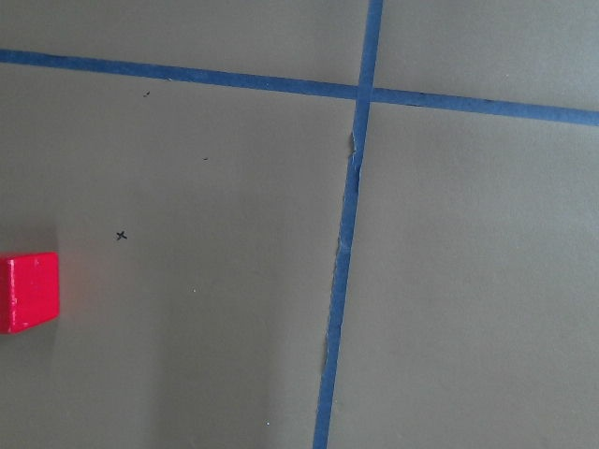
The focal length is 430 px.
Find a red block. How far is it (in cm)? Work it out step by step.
Pixel: (29, 293)
Endpoints: (29, 253), (29, 328)
Apparent size = 328 - 253 = 75 px
Real size ≈ 5.1 cm
Distance = focal length × real size / apparent size = 430 × 5.1 / 75 = 29.2 cm
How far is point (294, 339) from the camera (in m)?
0.323
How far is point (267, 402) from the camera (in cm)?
32.5
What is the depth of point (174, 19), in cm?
32.1
